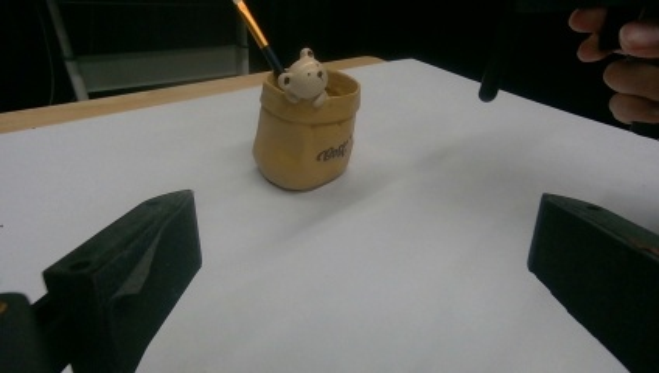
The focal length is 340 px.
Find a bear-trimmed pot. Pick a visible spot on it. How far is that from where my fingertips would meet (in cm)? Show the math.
Where the fingertips would meet: at (358, 209), depth ≈ 11.4 cm
Bear-trimmed pot: at (303, 140), depth ≈ 24.6 cm
Ahead = object depth - fingertip depth = 24.6 - 11.4 = 13.2 cm
Right of the fingertips ≈ -2.9 cm
Down from the fingertips ≈ -4.1 cm
Distance = √(ahead² + right² + down²) = √(13.2² + (-2.9)² + (-4.1)²) = 14.1 cm
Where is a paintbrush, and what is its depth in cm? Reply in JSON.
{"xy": [272, 61], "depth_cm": 25.9}
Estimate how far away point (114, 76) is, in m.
1.466
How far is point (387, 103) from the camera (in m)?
0.457
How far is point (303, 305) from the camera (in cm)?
18.9
